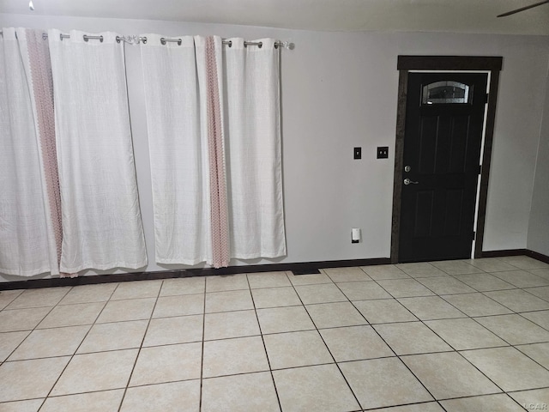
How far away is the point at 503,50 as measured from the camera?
142 inches

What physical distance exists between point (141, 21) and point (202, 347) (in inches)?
108

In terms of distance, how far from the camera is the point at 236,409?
1741 mm

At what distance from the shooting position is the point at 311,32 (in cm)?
329

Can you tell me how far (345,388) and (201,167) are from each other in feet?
7.25

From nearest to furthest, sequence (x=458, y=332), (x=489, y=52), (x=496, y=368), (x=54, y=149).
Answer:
(x=496, y=368)
(x=458, y=332)
(x=54, y=149)
(x=489, y=52)

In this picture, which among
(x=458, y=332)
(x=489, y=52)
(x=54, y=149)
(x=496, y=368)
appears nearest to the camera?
(x=496, y=368)

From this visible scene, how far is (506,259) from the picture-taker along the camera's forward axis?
392 centimetres

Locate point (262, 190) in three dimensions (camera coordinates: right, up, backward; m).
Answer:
(-0.12, 0.15, -3.40)

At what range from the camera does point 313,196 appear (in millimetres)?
3568

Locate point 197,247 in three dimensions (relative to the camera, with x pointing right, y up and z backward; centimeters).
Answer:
(-75, -40, -337)

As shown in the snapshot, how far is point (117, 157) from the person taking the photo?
312 cm

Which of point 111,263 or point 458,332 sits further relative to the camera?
point 111,263

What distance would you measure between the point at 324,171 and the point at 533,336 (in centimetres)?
212

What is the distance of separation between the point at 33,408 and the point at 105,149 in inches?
80.6

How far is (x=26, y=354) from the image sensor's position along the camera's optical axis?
2.22 metres

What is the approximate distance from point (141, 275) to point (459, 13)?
371 cm

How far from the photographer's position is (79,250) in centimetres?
320

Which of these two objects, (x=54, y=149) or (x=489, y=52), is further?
(x=489, y=52)

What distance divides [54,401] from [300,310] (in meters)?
1.68

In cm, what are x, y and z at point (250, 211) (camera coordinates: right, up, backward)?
(-24, -6, -342)

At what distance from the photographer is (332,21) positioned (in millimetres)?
3055

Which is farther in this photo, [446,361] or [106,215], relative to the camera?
[106,215]
